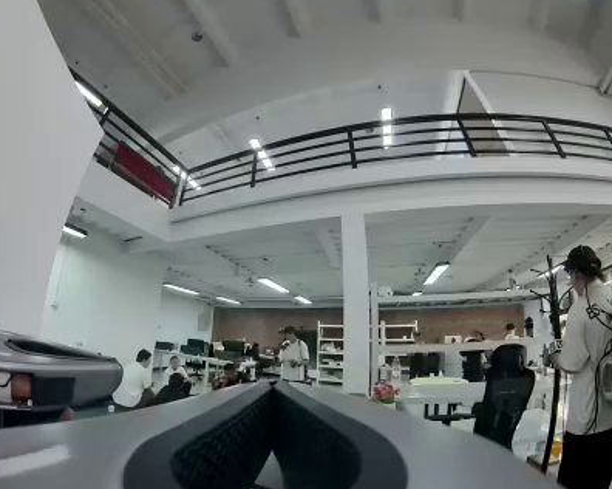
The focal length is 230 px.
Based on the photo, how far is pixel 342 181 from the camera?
84.69 inches

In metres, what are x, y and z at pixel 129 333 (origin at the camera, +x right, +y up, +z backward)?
(-2.929, -1.431, -3.047)

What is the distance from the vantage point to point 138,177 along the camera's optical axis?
278.0 cm

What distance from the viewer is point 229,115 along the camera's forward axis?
11.341ft

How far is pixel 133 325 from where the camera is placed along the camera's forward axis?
3160 millimetres

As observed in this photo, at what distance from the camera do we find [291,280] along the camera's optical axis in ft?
17.012

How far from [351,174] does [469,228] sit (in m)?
1.678

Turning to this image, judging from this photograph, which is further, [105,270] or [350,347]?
[105,270]

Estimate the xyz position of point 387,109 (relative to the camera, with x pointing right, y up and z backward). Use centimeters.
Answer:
(160.5, 264.3, -425.2)

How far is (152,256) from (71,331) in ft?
6.285

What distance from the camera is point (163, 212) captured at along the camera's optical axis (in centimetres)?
272.5

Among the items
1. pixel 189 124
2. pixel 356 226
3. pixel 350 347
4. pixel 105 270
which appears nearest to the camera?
pixel 350 347

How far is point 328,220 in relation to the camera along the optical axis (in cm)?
220.9

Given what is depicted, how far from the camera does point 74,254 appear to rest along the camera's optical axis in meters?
2.368

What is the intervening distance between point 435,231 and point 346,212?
1.487 meters

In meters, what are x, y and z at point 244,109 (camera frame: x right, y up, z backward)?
(-0.901, 2.130, -3.356)

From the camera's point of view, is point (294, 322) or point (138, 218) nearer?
point (138, 218)

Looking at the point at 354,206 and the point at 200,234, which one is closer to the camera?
the point at 354,206

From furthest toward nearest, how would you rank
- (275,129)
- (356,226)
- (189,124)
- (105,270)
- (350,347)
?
(275,129) → (189,124) → (105,270) → (356,226) → (350,347)

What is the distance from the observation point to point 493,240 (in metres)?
2.960

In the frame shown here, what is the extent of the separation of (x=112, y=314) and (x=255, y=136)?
4.814 m

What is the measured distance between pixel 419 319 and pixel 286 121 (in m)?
5.496

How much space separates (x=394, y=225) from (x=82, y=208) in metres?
3.733
